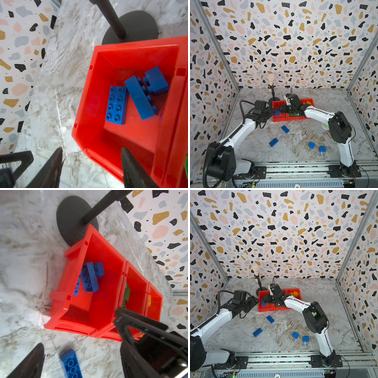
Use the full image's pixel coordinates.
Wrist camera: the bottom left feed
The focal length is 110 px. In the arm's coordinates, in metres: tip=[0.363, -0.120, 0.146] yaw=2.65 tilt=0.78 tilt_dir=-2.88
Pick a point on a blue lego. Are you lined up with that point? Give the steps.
Blue lego: at (71, 364)
Spot straight below the gripper: (39, 319)
Offset right in the picture ≈ 0.061 m
Offset up in the picture ≈ -0.092 m
Picture right, in the arm's axes = (cos(yaw), sin(yaw)) = (cos(2.65), sin(2.65)) = (-0.882, 0.472)
Picture up, in the arm's axes = (-sin(yaw), cos(yaw)) = (-0.472, -0.882)
Move = offset right · picture right + offset up · picture up = 0.061 · (-0.882, 0.472) + (-0.092) · (-0.472, -0.882) = (-0.010, 0.110) m
Goal = tip + move = (0.363, -0.120) + (-0.010, 0.110) = (0.353, -0.010) m
Distance to move = √((-0.010)² + 0.110²) = 0.110 m
Lined up (within 0.02 m)? 0.110 ≥ 0.02, so no
